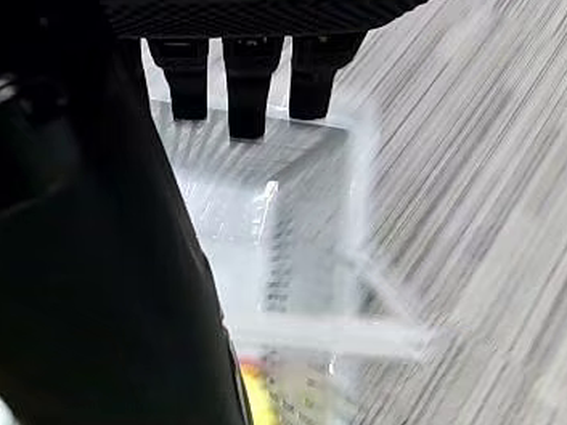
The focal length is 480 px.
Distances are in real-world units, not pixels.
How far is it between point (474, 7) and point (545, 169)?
31.8cm

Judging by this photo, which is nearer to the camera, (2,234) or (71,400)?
(2,234)

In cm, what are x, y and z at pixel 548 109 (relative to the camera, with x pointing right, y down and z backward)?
(39.8, -15.9, -80.1)

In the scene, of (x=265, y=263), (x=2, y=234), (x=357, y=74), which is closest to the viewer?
(x=2, y=234)

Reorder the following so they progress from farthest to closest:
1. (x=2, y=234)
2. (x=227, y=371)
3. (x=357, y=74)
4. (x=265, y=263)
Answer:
(x=357, y=74) → (x=265, y=263) → (x=227, y=371) → (x=2, y=234)

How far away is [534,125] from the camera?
788 millimetres

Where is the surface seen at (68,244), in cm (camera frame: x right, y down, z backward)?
(-2.7, 0.4, -5.9)

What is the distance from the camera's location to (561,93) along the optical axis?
0.82 meters

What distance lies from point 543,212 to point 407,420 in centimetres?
34.8

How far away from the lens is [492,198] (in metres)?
0.73

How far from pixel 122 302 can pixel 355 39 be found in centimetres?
7.4

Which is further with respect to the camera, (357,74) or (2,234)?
(357,74)

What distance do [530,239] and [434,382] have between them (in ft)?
0.80

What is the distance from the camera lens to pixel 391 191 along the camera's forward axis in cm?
72.2

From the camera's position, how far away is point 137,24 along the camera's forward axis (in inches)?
2.62

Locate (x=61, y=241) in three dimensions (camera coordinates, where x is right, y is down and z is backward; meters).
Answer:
(-0.028, 0.004, -0.058)

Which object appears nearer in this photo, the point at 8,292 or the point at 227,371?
the point at 8,292

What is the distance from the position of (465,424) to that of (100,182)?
2.103ft

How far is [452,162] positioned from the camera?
749 millimetres

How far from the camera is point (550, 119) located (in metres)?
0.79

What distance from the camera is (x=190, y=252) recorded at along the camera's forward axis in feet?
0.27

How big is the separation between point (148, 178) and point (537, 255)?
72.9cm

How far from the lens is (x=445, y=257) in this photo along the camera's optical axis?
690 millimetres
